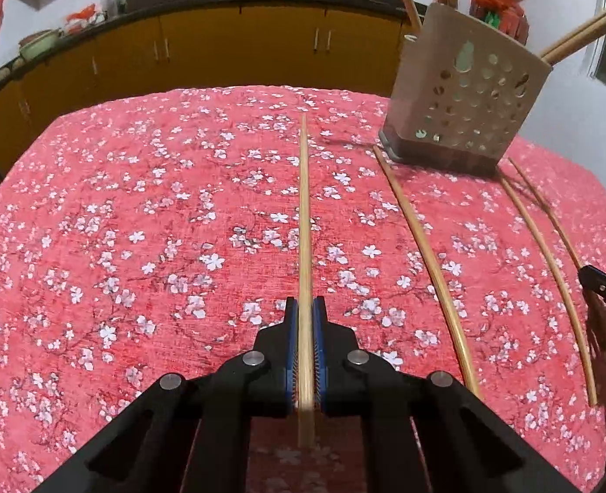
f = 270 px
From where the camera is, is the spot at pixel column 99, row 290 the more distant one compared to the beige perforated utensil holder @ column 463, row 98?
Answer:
no
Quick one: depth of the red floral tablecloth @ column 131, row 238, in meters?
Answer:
approximately 0.146 m
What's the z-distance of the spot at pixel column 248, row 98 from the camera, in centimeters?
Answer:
approximately 26.8 cm
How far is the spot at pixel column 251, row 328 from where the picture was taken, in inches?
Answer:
approximately 4.9 in
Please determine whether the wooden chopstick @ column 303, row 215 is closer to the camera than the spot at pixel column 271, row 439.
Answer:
no
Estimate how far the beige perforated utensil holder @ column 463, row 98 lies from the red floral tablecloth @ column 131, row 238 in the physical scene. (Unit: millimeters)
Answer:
approximately 263 mm
